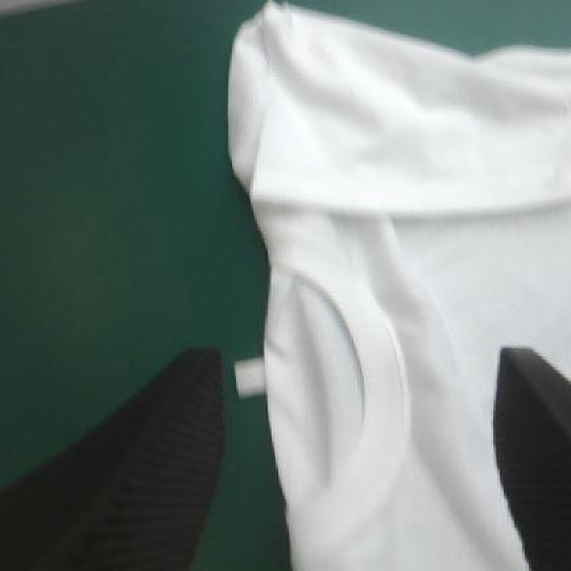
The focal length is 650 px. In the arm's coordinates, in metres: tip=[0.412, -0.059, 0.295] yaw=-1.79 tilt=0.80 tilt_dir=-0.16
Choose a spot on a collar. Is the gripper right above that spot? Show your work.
Collar: at (368, 427)
Spot straight below the gripper: (392, 474)
Gap right in the picture: about -0.010 m
Gap up in the picture: about 0.021 m
Picture right, in the arm's axes = (cos(yaw), sin(yaw)) = (cos(-1.79), sin(-1.79)) = (-0.217, -0.976)
Picture up, in the arm's axes = (-sin(yaw), cos(yaw)) = (0.976, -0.217)
Move = gap right * picture right + gap up * picture up = -0.010 * (-0.217, -0.976) + 0.021 * (0.976, -0.217) = (0.023, 0.005) m
Target = tip + move = (0.412, -0.059) + (0.023, 0.005) = (0.435, -0.054) m
Length of the move = sqrt(0.023^2 + 0.005^2) = 0.024 m
Lined up (within 0.02 m)? 0.024 >= 0.02, so no
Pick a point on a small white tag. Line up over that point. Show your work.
Small white tag: at (249, 377)
Spot straight below the gripper: (392, 474)
Gap right in the picture: about -0.071 m
Gap up in the picture: about 0.049 m
Picture right, in the arm's axes = (cos(yaw), sin(yaw)) = (cos(-1.79), sin(-1.79)) = (-0.217, -0.976)
Picture up, in the arm's axes = (-sin(yaw), cos(yaw)) = (0.976, -0.217)
Move = gap right * picture right + gap up * picture up = -0.071 * (-0.217, -0.976) + 0.049 * (0.976, -0.217) = (0.063, 0.059) m
Target = tip + move = (0.412, -0.059) + (0.063, 0.059) = (0.475, 0.000) m
Length of the move = sqrt(0.063^2 + 0.059^2) = 0.086 m
Lined up before moving (within 0.02 m)? 0.086 >= 0.02, so no
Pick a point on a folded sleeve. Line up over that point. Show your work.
Folded sleeve: at (401, 123)
Spot straight below the gripper: (392, 474)
Gap right in the picture: about 0.015 m
Gap up in the picture: about 0.187 m
Picture right, in the arm's axes = (cos(yaw), sin(yaw)) = (cos(-1.79), sin(-1.79)) = (-0.217, -0.976)
Picture up, in the arm's axes = (-sin(yaw), cos(yaw)) = (0.976, -0.217)
Move = gap right * picture right + gap up * picture up = 0.015 * (-0.217, -0.976) + 0.187 * (0.976, -0.217) = (0.179, -0.055) m
Target = tip + move = (0.412, -0.059) + (0.179, -0.055) = (0.591, -0.114) m
Length of the move = sqrt(0.179^2 + (-0.055)^2) = 0.187 m
Lined up before moving (within 0.02 m)? 0.187 >= 0.02, so no
